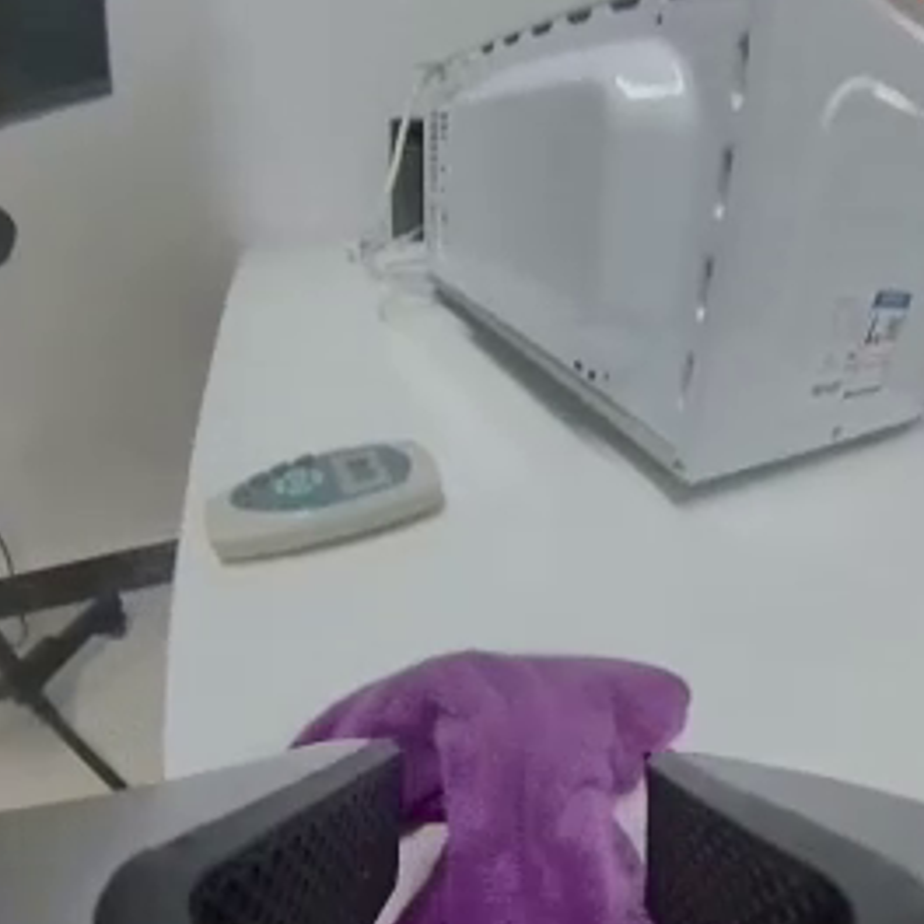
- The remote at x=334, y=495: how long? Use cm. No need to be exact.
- About 11 cm
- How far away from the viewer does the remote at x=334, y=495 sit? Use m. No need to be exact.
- About 0.24 m
